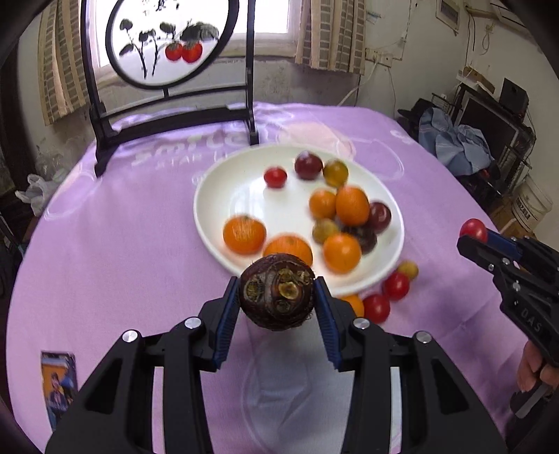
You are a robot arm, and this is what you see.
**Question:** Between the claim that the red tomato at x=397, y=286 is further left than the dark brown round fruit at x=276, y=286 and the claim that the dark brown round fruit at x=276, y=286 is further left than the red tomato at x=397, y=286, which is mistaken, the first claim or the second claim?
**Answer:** The first claim.

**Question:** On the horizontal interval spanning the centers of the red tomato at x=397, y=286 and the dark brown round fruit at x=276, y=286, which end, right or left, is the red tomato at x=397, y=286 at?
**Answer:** Right.

